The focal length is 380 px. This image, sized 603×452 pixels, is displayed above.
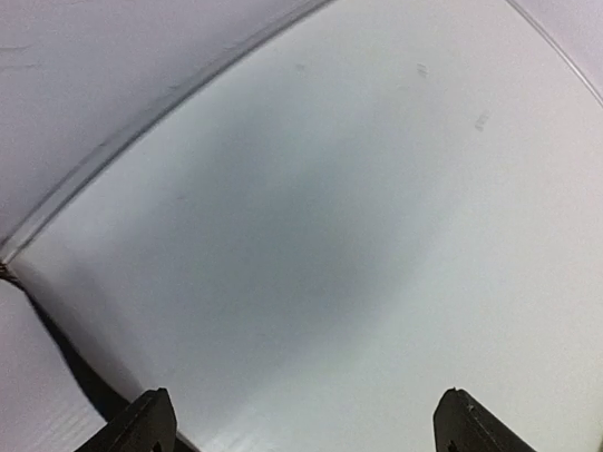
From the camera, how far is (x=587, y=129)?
12.07 inches

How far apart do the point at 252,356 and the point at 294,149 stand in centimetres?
12.5

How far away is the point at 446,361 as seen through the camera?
8.61 inches

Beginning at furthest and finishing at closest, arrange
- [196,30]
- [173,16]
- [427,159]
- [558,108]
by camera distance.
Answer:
[558,108] → [427,159] → [196,30] → [173,16]

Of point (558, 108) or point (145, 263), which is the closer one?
point (145, 263)

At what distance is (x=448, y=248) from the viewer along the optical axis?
0.236 meters

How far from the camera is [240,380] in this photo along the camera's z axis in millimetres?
194

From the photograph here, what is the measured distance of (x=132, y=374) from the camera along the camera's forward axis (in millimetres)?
182

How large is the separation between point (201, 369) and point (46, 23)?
18.4cm

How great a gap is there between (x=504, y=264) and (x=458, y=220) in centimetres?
4.9

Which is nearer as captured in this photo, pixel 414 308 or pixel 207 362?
pixel 207 362

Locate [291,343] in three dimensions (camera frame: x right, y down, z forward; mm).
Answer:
(-6, 65, 204)

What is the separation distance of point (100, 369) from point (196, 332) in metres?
0.060

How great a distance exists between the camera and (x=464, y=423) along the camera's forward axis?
0.255 feet

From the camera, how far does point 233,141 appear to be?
22.3 cm

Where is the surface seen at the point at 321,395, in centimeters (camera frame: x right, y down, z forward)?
(1.1, 9.6, 20.0)

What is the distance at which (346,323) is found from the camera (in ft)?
0.696

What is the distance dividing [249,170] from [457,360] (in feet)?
0.581

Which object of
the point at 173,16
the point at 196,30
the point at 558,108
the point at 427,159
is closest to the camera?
the point at 173,16

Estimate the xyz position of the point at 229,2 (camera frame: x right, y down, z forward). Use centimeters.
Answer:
(-4.7, -14.4, 21.3)

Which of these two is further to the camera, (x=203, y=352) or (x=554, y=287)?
(x=554, y=287)

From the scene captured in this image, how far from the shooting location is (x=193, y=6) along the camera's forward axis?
189 mm

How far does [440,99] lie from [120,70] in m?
0.223
